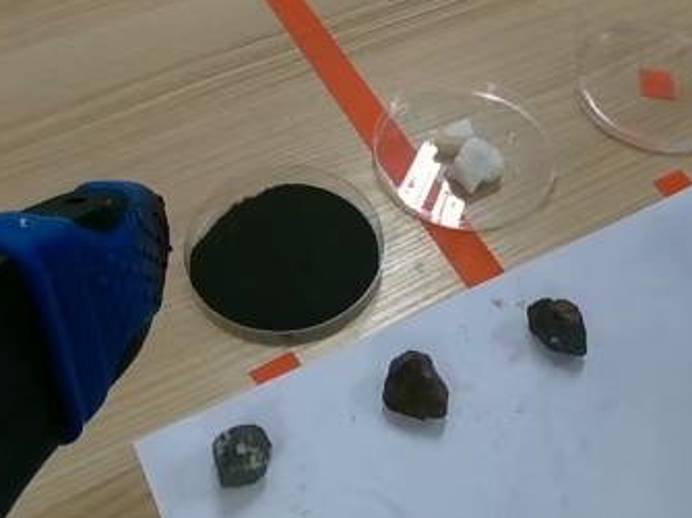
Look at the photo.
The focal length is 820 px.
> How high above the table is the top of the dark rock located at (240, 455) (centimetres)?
2.5 cm
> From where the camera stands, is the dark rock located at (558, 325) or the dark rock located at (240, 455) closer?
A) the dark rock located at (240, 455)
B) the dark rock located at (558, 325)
A
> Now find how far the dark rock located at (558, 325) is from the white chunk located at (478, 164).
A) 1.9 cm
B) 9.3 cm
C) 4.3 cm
B
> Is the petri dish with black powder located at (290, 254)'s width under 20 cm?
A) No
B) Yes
B
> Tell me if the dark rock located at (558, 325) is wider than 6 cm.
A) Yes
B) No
B
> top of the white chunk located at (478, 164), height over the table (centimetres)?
1.7 cm
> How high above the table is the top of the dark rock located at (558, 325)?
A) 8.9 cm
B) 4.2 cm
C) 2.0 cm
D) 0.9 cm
C
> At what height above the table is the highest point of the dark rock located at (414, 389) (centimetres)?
2.1 cm
